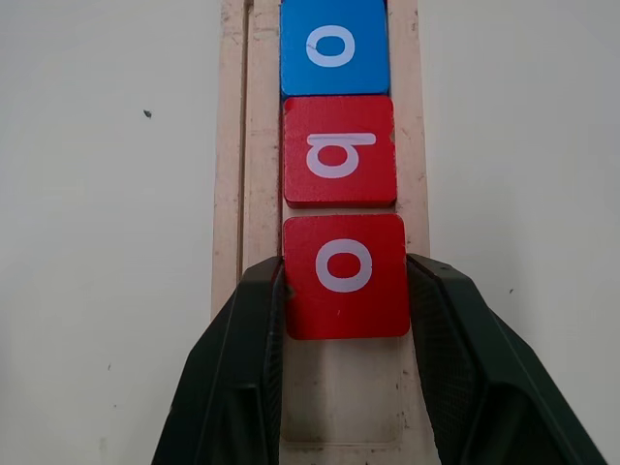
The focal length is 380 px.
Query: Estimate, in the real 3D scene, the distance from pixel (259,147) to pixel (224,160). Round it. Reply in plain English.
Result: As the crow flies, pixel (259,147) to pixel (224,160) is 1 centimetre.
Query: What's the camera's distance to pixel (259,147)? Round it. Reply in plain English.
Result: Pixel (259,147) lies at roughly 11 centimetres from the camera.
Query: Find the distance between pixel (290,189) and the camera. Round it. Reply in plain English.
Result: In camera coordinates, pixel (290,189) has a depth of 10 centimetres.
